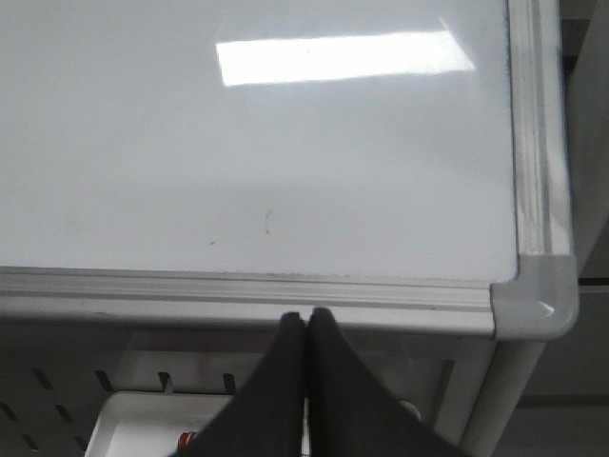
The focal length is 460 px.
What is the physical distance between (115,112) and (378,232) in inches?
4.77

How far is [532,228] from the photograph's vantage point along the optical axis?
18.4 cm

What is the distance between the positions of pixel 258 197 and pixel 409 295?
0.071 metres

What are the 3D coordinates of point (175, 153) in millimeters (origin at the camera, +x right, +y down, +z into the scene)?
(-55, -27, 195)

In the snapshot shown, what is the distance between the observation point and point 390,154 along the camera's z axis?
193mm

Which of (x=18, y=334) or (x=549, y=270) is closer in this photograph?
(x=549, y=270)

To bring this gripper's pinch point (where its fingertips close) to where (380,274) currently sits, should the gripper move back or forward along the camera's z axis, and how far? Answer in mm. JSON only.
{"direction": "forward", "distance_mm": 64}

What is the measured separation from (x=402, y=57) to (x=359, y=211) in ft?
0.231

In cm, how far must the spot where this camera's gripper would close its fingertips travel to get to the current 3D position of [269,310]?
6.4

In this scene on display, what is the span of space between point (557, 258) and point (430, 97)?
8.1 centimetres

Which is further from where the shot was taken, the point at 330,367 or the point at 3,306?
the point at 3,306

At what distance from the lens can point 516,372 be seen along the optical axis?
0.222 meters

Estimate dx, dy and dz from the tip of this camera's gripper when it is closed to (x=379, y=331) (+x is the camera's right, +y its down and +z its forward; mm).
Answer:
(26, 11, 60)

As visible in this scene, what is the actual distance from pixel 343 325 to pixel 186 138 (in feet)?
0.329

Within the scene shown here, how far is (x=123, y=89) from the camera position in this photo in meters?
0.200

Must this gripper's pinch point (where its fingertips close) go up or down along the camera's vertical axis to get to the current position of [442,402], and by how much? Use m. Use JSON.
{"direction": "down", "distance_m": 0.072}

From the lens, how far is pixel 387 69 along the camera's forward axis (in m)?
0.200

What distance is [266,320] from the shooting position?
179mm

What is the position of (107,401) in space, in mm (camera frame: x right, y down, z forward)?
(-131, 119, 306)

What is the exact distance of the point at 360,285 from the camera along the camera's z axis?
0.592ft

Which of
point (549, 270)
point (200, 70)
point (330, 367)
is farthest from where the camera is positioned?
point (200, 70)

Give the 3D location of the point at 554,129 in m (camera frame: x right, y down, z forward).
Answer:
(0.100, -0.037, 0.192)

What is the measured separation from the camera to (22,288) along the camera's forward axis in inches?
7.19

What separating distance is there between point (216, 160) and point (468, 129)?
0.347 feet

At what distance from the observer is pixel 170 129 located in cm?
19.7

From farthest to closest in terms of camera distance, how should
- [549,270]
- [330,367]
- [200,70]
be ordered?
[200,70] → [549,270] → [330,367]
